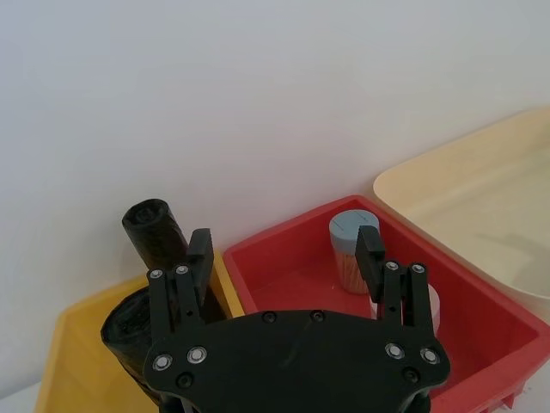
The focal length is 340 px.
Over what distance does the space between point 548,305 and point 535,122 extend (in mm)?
357

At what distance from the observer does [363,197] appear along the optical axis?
40.4 cm

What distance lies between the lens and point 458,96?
0.427m

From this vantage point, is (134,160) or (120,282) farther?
(120,282)

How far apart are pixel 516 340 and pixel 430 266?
0.272ft

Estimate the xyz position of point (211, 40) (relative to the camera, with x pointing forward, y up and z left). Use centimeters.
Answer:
(30.1, 15.0, 5.6)

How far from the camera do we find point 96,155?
30.2cm

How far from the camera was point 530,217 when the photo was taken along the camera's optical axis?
41.2 centimetres

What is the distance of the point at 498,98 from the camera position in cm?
45.1

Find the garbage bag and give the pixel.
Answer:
(125, 330)

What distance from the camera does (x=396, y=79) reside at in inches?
15.17

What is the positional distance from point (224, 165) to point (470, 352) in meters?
0.283

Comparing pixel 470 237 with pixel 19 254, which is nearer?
pixel 19 254

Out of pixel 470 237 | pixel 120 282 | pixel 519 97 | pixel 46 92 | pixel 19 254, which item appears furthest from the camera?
pixel 519 97

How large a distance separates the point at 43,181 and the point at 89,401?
8.50 inches

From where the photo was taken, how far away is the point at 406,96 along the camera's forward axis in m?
0.400

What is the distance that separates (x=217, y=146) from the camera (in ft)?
1.123

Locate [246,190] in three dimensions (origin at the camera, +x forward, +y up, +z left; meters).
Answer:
(0.374, 0.019, 0.031)
